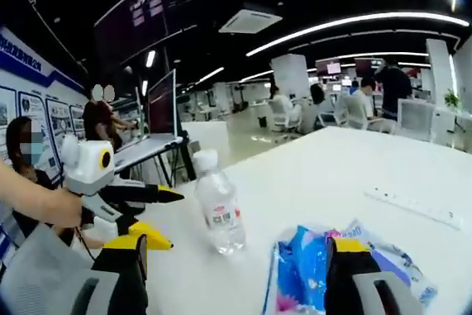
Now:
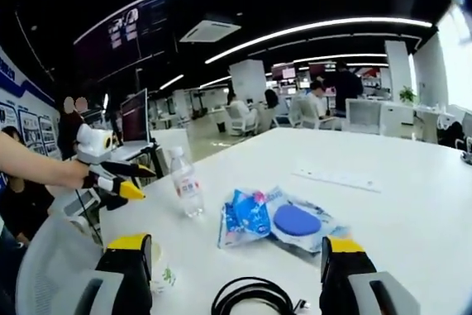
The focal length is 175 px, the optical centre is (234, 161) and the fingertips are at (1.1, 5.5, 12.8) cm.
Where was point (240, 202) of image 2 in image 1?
[306, 246]
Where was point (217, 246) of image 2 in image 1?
out of view
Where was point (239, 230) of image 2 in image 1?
[299, 298]
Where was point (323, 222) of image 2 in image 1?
[413, 281]
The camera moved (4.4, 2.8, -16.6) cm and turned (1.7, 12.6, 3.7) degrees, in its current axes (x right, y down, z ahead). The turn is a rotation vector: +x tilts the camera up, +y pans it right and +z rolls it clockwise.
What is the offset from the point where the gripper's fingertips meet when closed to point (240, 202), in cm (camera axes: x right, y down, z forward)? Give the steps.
Same point in image 1: (306, 246)
Lens distortion: too large to triangulate
Depth ~ 38.7 cm
Right of the camera ~ 1.6 cm
Down from the camera ~ 9.3 cm
Offset = (right, down, depth) - fingertips = (1.6, 9.3, 38.7) - (1.1, 5.5, 12.8) = (0.5, 3.8, 25.9) cm
Between the fingers? no
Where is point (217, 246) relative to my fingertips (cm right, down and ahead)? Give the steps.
Same point in image 1: out of view, so can't triangulate
Depth ~ 31.3 cm
Right of the camera ~ -3.2 cm
Down from the camera ~ 16.8 cm
Offset = (right, down, depth) - fingertips = (-3.2, 16.8, 31.3) - (1.1, 5.5, 12.8) = (-4.3, 11.3, 18.5) cm
Between the fingers? no
